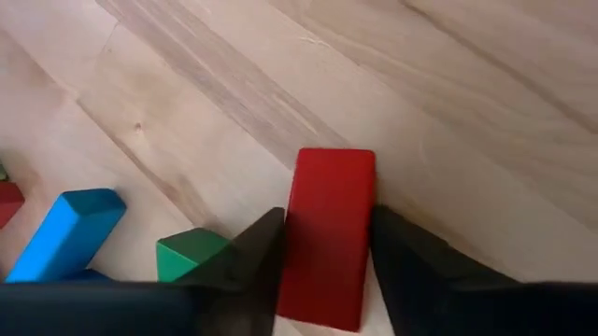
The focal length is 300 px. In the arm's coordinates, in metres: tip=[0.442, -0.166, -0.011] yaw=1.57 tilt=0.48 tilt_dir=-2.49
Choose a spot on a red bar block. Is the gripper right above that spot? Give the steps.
Red bar block: pixel (327, 233)
Going straight down, the gripper lands at: (329, 223)
Gap right in the picture ≈ 0.004 m
Gap up in the picture ≈ 0.000 m
Picture right, in the arm's axes = (cos(yaw), sin(yaw)) = (cos(1.57), sin(1.57)) = (0.001, 1.000)
Picture up, in the arm's axes = (-sin(yaw), cos(yaw)) = (-1.000, 0.001)
Move = gap right × picture right + gap up × picture up = 0.004 × (0.001, 1.000) + 0.000 × (-1.000, 0.001) = (0.000, 0.004) m
New position = tip + move = (0.442, -0.166) + (0.000, 0.004) = (0.442, -0.162) m
Length of the move = √(0.000² + 0.004²) = 0.004 m
Lined up (within 0.02 m)? 0.004 < 0.02, so yes
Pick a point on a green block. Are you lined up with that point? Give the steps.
Green block: pixel (192, 254)
Going straight down, the gripper lands at: (329, 223)
Gap right in the picture ≈ -0.038 m
Gap up in the picture ≈ -0.007 m
Picture right, in the arm's axes = (cos(yaw), sin(yaw)) = (cos(1.57), sin(1.57)) = (0.001, 1.000)
Picture up, in the arm's axes = (-sin(yaw), cos(yaw)) = (-1.000, 0.001)
Move = gap right × picture right + gap up × picture up = -0.038 × (0.001, 1.000) + (-0.007) × (-1.000, 0.001) = (0.007, -0.038) m
New position = tip + move = (0.442, -0.166) + (0.007, -0.038) = (0.449, -0.204) m
Length of the move = √(0.007² + (-0.038)²) = 0.039 m
Lined up (within 0.02 m)? 0.039 ≥ 0.02, so no
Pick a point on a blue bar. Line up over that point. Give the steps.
Blue bar: pixel (65, 233)
Going straight down, the gripper lands at: (329, 223)
Gap right in the picture ≈ -0.094 m
Gap up in the picture ≈ -0.004 m
Picture right, in the arm's axes = (cos(yaw), sin(yaw)) = (cos(1.57), sin(1.57)) = (0.001, 1.000)
Picture up, in the arm's axes = (-sin(yaw), cos(yaw)) = (-1.000, 0.001)
Move = gap right × picture right + gap up × picture up = -0.094 × (0.001, 1.000) + (-0.004) × (-1.000, 0.001) = (0.004, -0.094) m
New position = tip + move = (0.442, -0.166) + (0.004, -0.094) = (0.446, -0.260) m
Length of the move = √(0.004² + (-0.094)²) = 0.094 m
Lined up before moving (within 0.02 m)? 0.094 ≥ 0.02, so no
